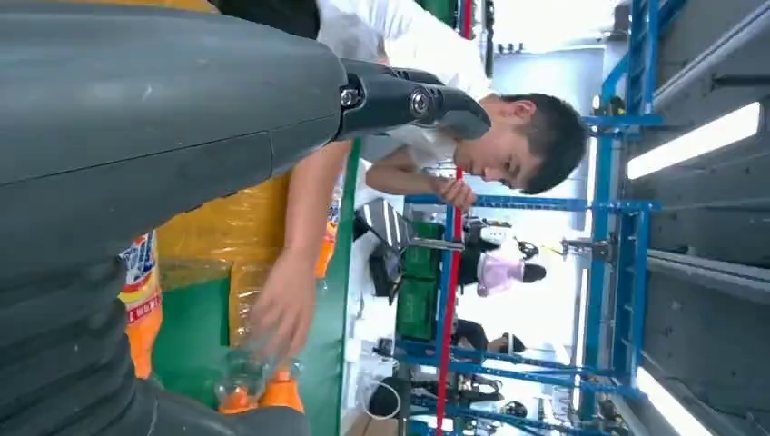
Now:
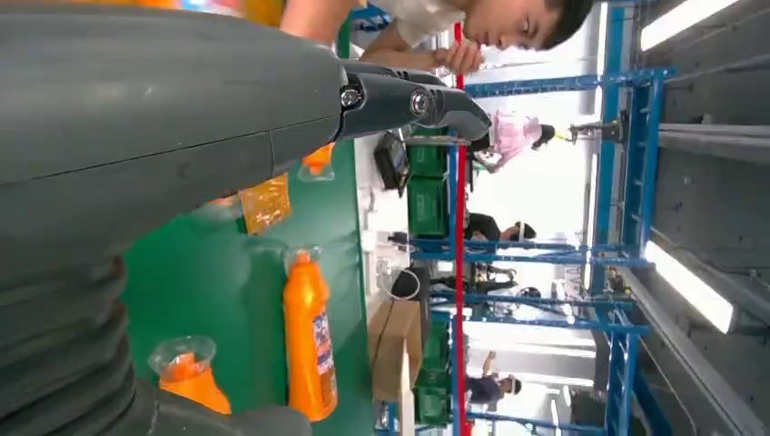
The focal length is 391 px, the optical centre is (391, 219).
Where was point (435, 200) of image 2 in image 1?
[424, 302]
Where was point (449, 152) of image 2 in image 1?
[442, 255]
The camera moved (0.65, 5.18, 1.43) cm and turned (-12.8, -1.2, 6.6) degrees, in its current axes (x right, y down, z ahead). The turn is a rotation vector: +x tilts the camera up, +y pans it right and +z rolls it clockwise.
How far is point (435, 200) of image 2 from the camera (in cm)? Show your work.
In image 1: (424, 302)
Lens distortion: small
Corrected for the turn = (424, 302) rotated by (12.8, 1.2, -6.6) degrees = (436, 209)
Shift in y = 209 - 200 = 9 px, too small to triangulate
Estimated depth: about 218.6 cm
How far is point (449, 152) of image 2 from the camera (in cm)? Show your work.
In image 1: (442, 255)
Lens distortion: small
Corrected for the turn = (442, 255) rotated by (12.8, 1.2, -6.6) degrees = (449, 161)
Shift in y = 161 - 152 = 9 px, too small to triangulate
Estimated depth: about 219.3 cm
